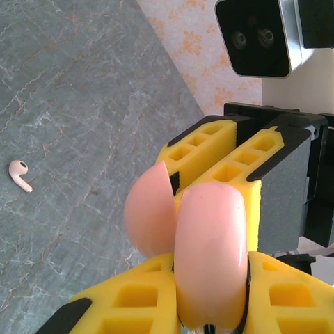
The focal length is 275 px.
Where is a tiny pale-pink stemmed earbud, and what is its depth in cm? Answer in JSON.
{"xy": [19, 174], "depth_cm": 26.1}
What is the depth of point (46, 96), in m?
0.32
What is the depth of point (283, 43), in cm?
12.7
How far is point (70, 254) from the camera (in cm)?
28.3
